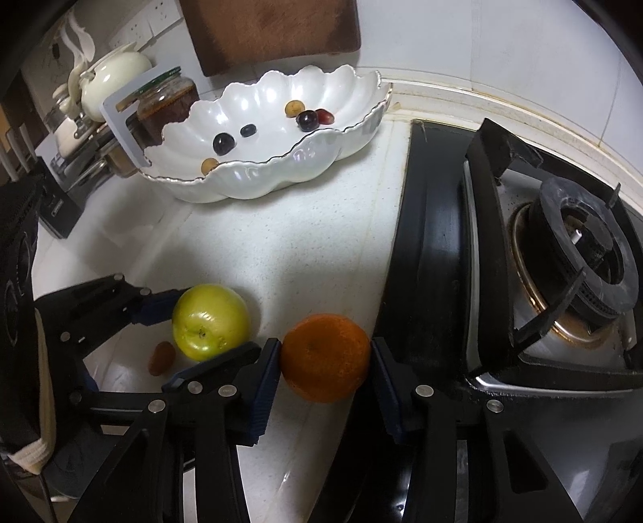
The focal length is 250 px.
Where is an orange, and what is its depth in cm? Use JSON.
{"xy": [326, 349], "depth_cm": 10.3}
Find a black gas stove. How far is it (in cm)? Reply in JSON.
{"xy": [512, 307], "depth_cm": 8.6}
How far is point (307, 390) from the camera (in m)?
0.102
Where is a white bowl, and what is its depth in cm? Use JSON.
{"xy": [257, 175], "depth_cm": 15.5}
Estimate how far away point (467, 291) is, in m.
0.140
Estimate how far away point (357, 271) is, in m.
0.166
